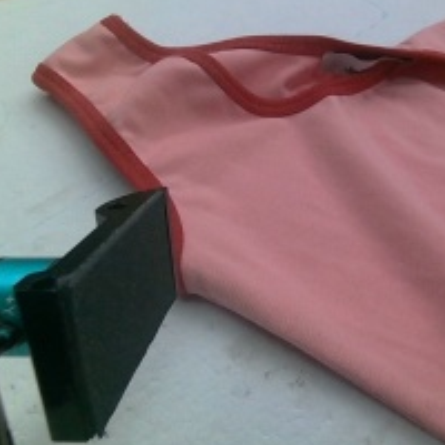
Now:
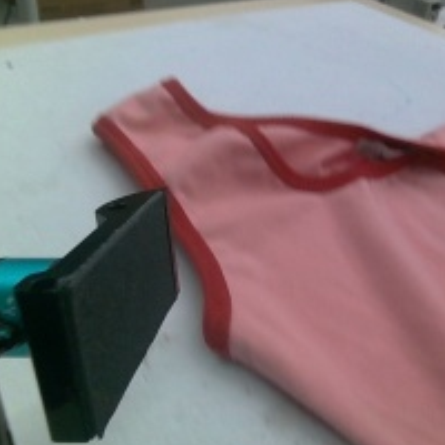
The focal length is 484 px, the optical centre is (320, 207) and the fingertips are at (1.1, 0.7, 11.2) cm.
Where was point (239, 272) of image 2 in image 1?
[196, 205]
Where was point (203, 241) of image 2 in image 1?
[153, 176]
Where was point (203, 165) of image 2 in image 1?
[151, 100]
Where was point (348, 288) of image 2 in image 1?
[319, 207]
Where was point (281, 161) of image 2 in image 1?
[239, 87]
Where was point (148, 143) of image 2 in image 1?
[91, 85]
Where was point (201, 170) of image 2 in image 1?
[149, 105]
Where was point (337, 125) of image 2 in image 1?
[297, 41]
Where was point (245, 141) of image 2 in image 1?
[196, 69]
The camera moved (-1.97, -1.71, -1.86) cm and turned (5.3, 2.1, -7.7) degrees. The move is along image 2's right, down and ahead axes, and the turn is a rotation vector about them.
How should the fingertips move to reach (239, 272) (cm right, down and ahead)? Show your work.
Match in image 1: (196, 205)
Lens distortion: small
With the camera's turn undone = (196, 205) rotated by (-5.3, -2.1, 7.7) degrees = (175, 232)
Shift in x = 175 - 239 = -64 px
Pixels from centre = 175 - 320 = -145 px
Depth = (focal length * move right - pixels from centre * move ahead) / shift = (484 * (-1.97) - (-145) * (-1.86)) / (-64) = (-953.48 - 269.7) / (-64) = -1223.18 / (-64) = 19.1 cm
Right of the camera = (x - centre x) * depth / focal length = (239 - 320) * 19.1 / 484 = -3.2 cm
Down from the camera = (y - centre y) * depth / focal length = (272 - 207) * 19.1 / 484 = 2.6 cm
Offset = (right, down, depth) - fingertips = (-3.2, 2.6, 19.1) - (1.1, 0.7, 11.2) = (-4.3, 1.9, 7.9) cm
Between the fingers? no
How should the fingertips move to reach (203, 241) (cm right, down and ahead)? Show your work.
Match in image 1: (153, 176)
Lens distortion: small
With the camera's turn undone = (153, 176) rotated by (-5.3, -2.1, 7.7) degrees = (136, 197)
Shift in x = 136 - 203 = -67 px
Pixels from centre = 136 - 320 = -184 px
Depth = (focal length * move right - pixels from centre * move ahead) / shift = (484 * (-1.97) - (-184) * (-1.86)) / (-67) = (-953.48 - 342.24) / (-67) = -1295.72 / (-67) = 19.3 cm
Right of the camera = (x - centre x) * depth / focal length = (203 - 320) * 19.3 / 484 = -4.7 cm
Down from the camera = (y - centre y) * depth / focal length = (241 - 207) * 19.3 / 484 = 1.4 cm
Offset = (right, down, depth) - fingertips = (-4.7, 1.4, 19.3) - (1.1, 0.7, 11.2) = (-5.8, 0.7, 8.1) cm
Between the fingers? no
